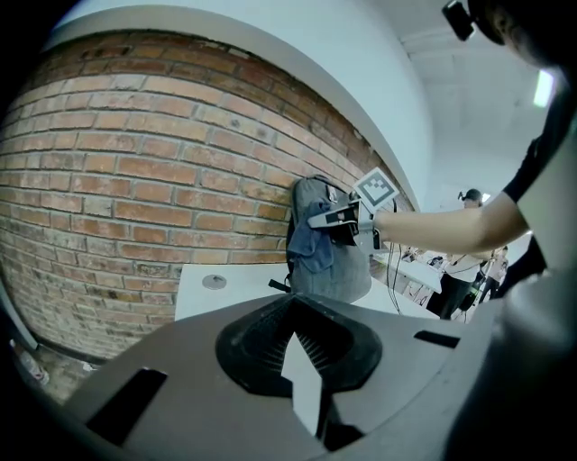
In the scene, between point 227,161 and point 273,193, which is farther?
point 273,193

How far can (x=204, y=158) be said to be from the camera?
305mm

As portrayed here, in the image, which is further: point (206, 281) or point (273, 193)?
point (273, 193)

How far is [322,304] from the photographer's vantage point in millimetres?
85

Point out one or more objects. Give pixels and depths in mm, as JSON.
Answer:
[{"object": "backpack", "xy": [337, 261], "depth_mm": 311}, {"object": "cloth", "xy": [315, 248], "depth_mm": 303}]

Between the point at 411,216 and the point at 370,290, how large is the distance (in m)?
0.411

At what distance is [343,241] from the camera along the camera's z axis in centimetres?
30.6

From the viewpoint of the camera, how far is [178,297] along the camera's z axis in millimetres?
236

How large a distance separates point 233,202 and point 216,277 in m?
0.227

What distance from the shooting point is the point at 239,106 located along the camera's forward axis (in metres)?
0.298

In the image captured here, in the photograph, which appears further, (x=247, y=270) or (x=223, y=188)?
(x=247, y=270)

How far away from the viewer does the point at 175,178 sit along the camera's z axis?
0.280 metres

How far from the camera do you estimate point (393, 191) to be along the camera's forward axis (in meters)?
0.204

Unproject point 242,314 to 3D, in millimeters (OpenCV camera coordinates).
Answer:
(-29, 52, 71)

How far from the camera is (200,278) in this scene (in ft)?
1.054

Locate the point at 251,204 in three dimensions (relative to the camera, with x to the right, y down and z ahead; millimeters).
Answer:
(-123, -76, 418)

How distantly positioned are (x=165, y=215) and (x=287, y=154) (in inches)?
16.36

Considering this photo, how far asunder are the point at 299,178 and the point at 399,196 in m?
1.191
